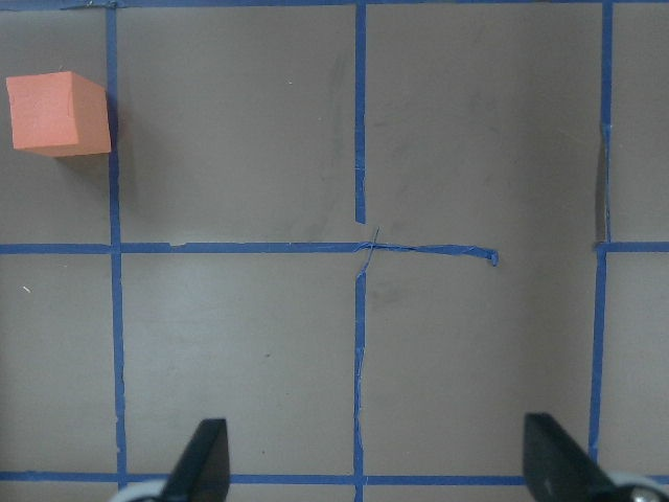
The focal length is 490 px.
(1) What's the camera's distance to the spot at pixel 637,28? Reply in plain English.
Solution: Roughly 462 mm from the viewpoint.
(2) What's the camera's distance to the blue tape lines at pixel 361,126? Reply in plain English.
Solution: Its depth is about 473 mm.
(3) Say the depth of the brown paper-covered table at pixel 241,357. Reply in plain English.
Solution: 489 mm, roughly.
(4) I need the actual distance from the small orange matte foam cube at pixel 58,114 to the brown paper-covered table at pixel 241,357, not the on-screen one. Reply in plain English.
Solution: 277 mm or so.
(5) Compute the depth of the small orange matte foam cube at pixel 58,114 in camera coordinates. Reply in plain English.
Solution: 419 mm or so.
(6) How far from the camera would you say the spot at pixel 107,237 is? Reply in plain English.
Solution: It's roughly 485 mm from the lens.
